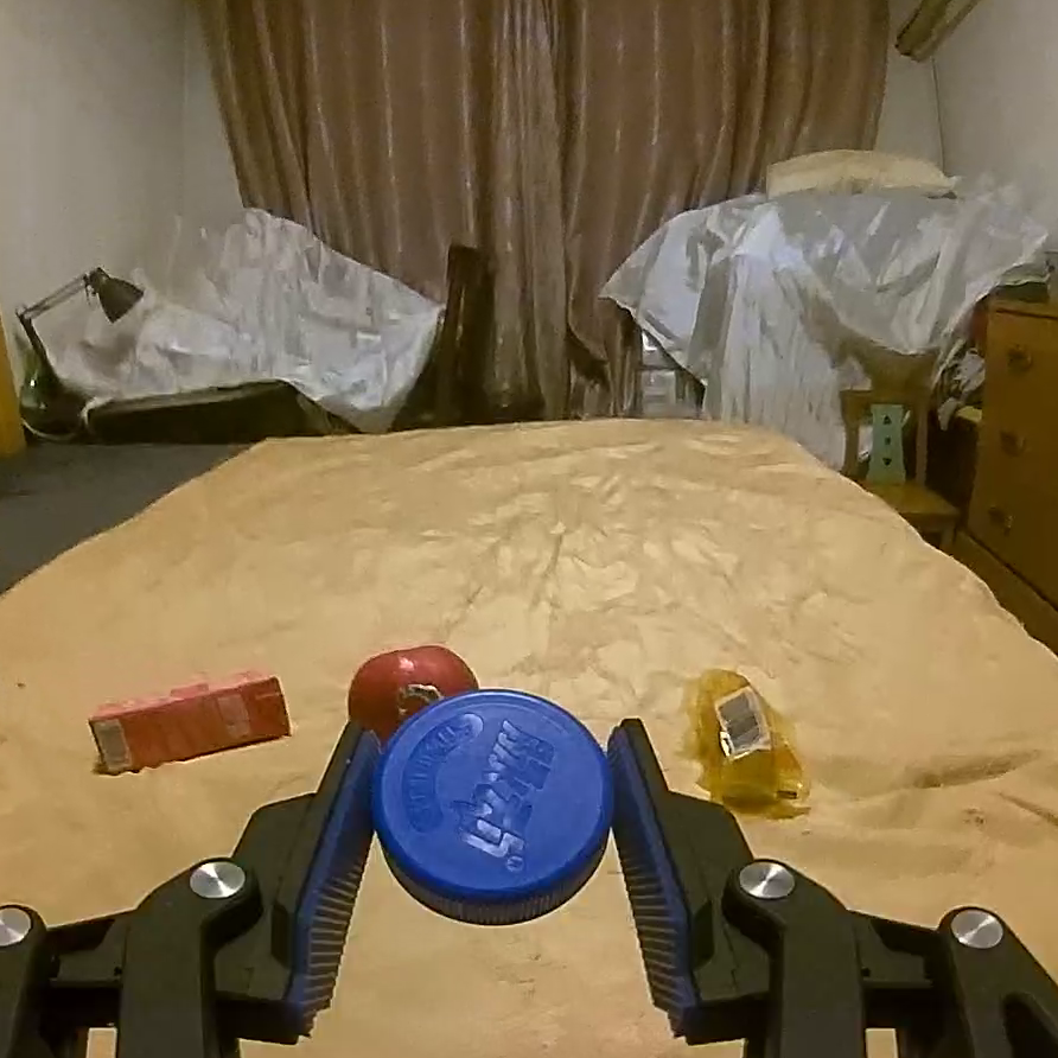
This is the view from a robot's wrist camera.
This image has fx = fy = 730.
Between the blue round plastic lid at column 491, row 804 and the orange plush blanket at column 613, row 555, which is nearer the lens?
The blue round plastic lid.

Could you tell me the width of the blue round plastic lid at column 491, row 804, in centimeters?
3.5 cm.

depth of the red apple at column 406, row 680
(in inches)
15.5 in.

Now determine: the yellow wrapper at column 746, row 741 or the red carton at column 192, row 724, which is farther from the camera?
The red carton.

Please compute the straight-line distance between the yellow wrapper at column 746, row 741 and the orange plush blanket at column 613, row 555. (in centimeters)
40.0 cm.

